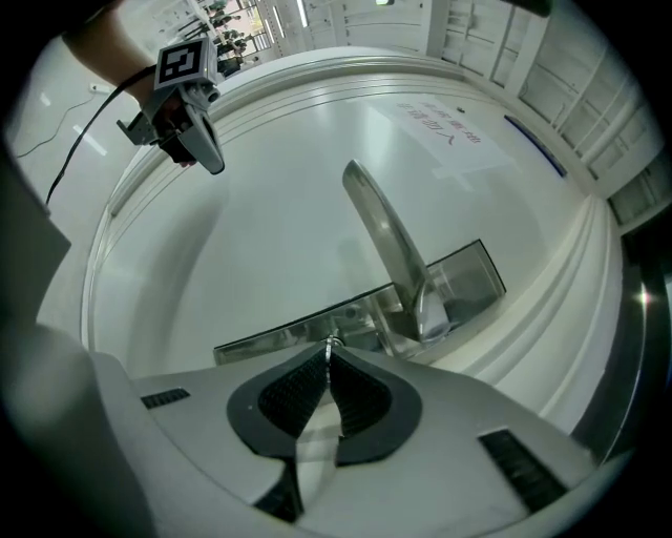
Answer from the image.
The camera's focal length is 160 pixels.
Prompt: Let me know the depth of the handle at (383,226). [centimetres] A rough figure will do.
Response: 9 cm

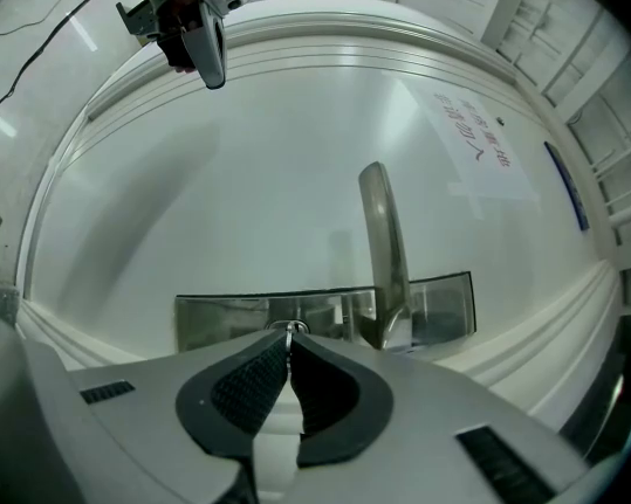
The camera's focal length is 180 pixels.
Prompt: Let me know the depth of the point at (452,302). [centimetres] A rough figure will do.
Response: 16 cm

